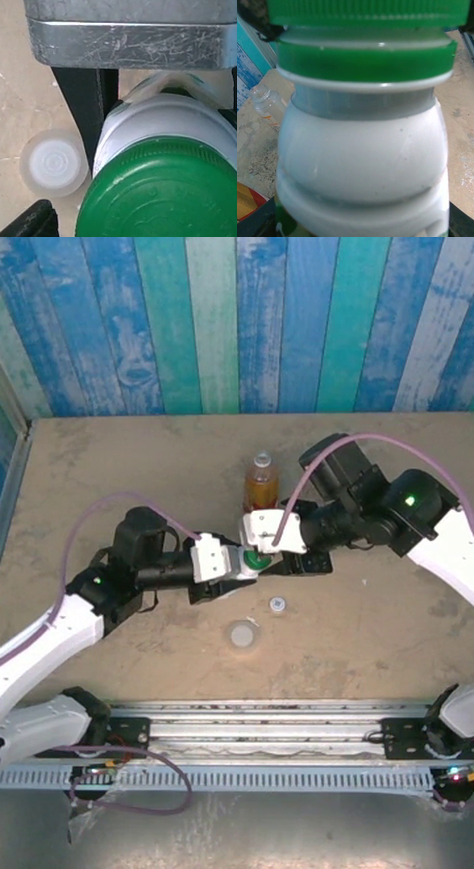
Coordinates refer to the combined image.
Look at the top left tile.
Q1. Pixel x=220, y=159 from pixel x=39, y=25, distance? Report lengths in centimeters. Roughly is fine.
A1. 5 cm

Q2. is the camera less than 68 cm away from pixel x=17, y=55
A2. yes

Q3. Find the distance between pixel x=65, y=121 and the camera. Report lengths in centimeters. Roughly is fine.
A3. 39 cm

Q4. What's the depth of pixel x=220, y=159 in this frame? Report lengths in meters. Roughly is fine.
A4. 0.09 m

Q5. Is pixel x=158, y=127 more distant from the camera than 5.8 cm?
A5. yes

